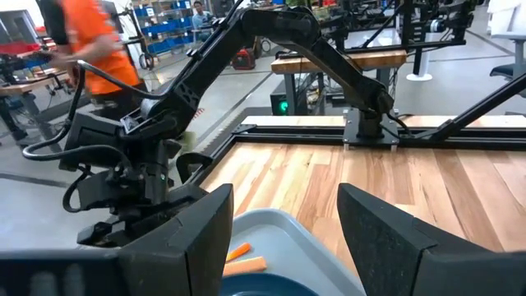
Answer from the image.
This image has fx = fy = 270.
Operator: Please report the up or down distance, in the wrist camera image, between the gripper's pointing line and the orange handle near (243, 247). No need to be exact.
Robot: 24 centimeters down
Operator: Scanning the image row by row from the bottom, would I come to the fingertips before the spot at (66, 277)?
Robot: no
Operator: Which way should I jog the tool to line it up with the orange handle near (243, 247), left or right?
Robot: left
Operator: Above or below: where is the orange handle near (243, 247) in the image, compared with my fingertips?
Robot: below
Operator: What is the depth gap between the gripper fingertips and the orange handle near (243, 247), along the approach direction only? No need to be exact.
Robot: 26 centimeters
